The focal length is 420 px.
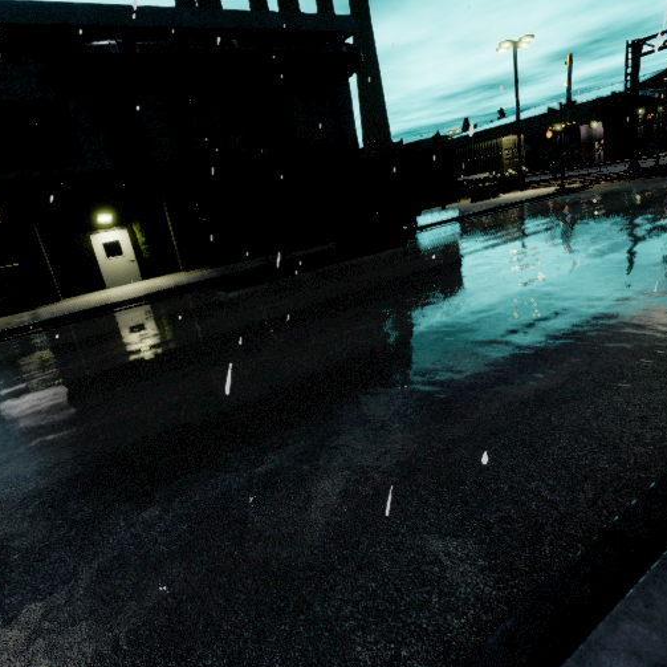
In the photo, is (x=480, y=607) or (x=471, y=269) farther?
(x=471, y=269)

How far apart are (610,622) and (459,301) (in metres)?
6.91

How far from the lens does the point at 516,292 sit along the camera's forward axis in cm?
858

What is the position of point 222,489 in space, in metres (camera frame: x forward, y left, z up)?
(4.12, 1.07, -1.50)

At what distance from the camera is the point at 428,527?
3.28m

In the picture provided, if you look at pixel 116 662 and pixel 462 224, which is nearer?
pixel 116 662

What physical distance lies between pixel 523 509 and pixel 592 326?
411cm

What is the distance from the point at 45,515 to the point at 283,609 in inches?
113

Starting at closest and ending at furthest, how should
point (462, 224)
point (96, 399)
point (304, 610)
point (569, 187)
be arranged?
point (304, 610), point (96, 399), point (462, 224), point (569, 187)

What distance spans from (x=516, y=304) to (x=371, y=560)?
20.0 ft

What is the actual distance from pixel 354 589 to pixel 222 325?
7.97m

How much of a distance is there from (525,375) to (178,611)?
14.2ft

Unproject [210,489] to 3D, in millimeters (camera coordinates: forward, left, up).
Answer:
(4153, 1194, -1512)

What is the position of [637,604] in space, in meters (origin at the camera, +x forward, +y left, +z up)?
(2.21, -1.53, -1.36)

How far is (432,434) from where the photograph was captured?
14.5 feet

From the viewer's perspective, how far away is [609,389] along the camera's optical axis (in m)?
4.65

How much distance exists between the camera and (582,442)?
3.90 m

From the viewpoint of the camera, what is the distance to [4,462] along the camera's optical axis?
5.41 meters

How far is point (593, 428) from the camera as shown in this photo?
406 centimetres

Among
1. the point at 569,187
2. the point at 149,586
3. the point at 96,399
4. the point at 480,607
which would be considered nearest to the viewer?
the point at 480,607

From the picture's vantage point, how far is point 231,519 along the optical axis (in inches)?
146

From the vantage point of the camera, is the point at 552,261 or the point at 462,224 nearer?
the point at 552,261

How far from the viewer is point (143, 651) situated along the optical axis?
2714mm
